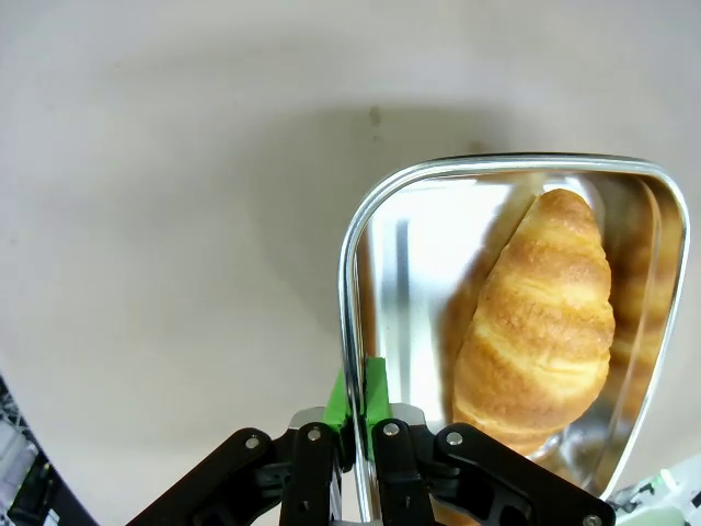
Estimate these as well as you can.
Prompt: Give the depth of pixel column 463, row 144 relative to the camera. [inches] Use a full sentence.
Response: Pixel column 463, row 144 sits 8.0 in from the camera.

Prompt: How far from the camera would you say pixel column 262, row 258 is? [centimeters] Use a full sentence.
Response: From the lens, pixel column 262, row 258 is about 21.9 cm away.

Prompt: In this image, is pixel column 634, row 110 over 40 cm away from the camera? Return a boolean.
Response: False

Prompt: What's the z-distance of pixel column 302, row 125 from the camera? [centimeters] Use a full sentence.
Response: Measured from the camera, pixel column 302, row 125 is 19.3 cm away.

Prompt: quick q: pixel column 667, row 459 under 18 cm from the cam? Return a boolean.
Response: False

